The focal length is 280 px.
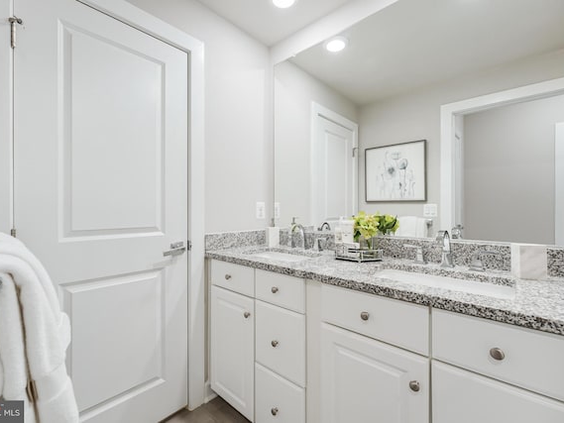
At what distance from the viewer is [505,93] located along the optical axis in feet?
4.11

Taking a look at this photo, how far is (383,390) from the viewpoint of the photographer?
38.2 inches

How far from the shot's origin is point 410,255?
4.85ft

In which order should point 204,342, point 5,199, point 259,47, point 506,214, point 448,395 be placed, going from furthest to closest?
point 259,47 > point 204,342 > point 506,214 > point 5,199 > point 448,395

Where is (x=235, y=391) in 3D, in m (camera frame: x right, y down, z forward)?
(-0.25, 0.96, 1.50)

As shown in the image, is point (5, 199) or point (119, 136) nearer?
point (5, 199)

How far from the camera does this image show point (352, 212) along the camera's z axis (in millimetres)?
1723

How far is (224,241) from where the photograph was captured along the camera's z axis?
1.80 meters

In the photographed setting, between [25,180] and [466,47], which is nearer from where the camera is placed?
[25,180]

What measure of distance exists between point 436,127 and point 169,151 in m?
1.39

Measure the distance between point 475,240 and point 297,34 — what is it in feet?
5.51

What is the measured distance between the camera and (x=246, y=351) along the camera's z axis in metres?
1.44

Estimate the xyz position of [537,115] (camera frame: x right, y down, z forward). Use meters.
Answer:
(1.05, -0.39, 1.20)

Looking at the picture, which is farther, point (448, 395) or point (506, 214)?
point (506, 214)

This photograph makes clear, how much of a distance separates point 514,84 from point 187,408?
7.48ft

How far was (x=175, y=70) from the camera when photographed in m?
1.56

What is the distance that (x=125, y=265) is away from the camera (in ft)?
4.45

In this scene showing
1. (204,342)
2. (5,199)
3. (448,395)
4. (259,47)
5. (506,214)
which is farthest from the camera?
(259,47)

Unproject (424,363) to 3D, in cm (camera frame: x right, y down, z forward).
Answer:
(44, 47, 89)

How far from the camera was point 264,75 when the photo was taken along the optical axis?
6.85 ft

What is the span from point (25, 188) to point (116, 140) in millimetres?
416

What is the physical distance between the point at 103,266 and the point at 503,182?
1.84 meters

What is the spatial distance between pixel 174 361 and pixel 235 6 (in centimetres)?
211
